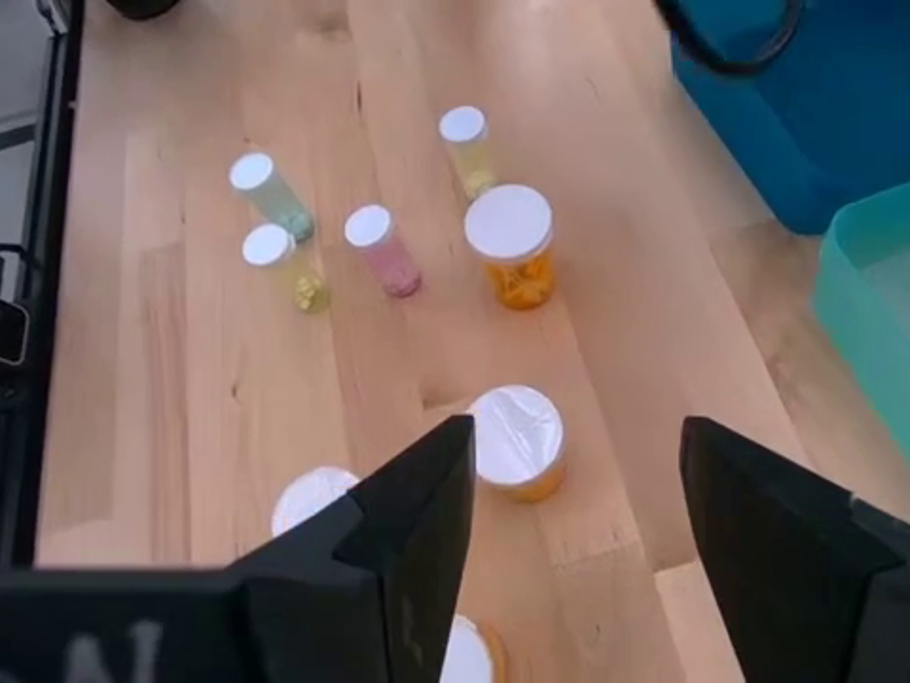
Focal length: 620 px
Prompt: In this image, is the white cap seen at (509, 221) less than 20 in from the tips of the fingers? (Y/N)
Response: Y.

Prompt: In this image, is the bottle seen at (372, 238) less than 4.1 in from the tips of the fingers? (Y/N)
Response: N.

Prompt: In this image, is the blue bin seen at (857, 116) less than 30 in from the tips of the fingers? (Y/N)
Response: Y.

